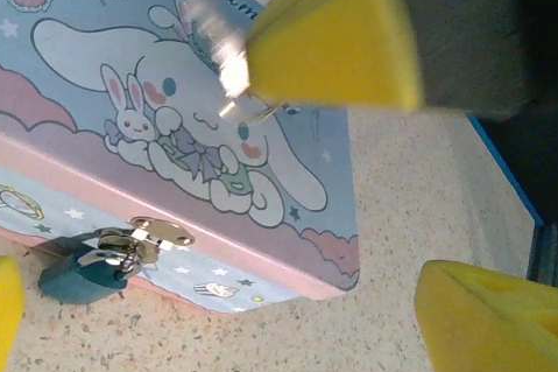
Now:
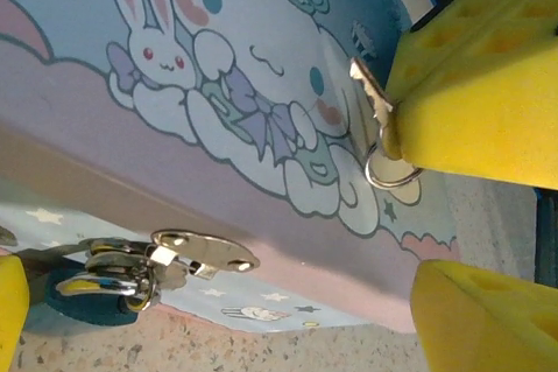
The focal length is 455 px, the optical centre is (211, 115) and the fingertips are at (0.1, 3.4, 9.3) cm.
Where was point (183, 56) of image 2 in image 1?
[148, 123]
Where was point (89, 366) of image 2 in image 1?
[104, 324]
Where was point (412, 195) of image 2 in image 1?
[318, 204]
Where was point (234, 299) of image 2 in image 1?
[198, 276]
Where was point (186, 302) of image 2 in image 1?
[169, 282]
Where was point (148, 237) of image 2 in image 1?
[130, 223]
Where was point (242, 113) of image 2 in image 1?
[184, 153]
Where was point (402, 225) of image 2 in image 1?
[304, 223]
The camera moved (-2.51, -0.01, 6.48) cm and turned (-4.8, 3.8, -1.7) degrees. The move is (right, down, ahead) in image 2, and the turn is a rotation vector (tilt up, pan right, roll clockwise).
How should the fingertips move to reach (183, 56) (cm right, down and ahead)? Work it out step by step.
In image 1: (148, 123)
Lens distortion: small
Without the rotation = (148, 123) rotated by (4.8, -3.8, 1.7) degrees = (117, 82)
Shift in x = 117 - 183 = -66 px
Pixels from centre = 117 - 211 = -94 px
Depth = (focal length * move right - pixels from centre * move ahead) / shift = (455 * (-2.51) - (-94) * 6.48) / (-66) = (-1142.05 - (-609.12)) / (-66) = -532.93 / (-66) = 8.1 cm
Right of the camera = (x - centre x) * depth / focal length = (183 - 211) * 8.1 / 455 = -0.5 cm
Down from the camera = (y - centre y) * depth / focal length = (56 - 115) * 8.1 / 455 = -1.1 cm
Offset = (right, down, depth) - fingertips = (-0.5, -1.1, 8.1) - (0.1, 3.4, 9.3) = (-0.6, -4.5, -1.2) cm
Would the fingertips close on that exact spot? no
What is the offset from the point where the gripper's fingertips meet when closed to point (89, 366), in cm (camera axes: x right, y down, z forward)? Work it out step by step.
In image 1: (104, 324)
Lens distortion: small
Without the rotation = (104, 324) rotated by (4.8, -3.8, 1.7) degrees = (70, 279)
Shift in y = 279 - 366 = -87 px
Pixels from centre = 279 - 115 = 164 px
Depth = (focal length * move down - pixels from centre * move ahead) / shift = (455 * (-0.01) - 164 * 6.48) / (-87) = (-4.55 - 1062.72) / (-87) = -1067.27 / (-87) = 12.3 cm
Right of the camera = (x - centre x) * depth / focal length = (89 - 211) * 12.3 / 455 = -3.3 cm
Down from the camera = (y - centre y) * depth / focal length = (366 - 115) * 12.3 / 455 = 6.8 cm
Offset = (right, down, depth) - fingertips = (-3.3, 6.8, 12.3) - (0.1, 3.4, 9.3) = (-3.4, 3.4, 3.0) cm
Would the fingertips close on that exact spot? no
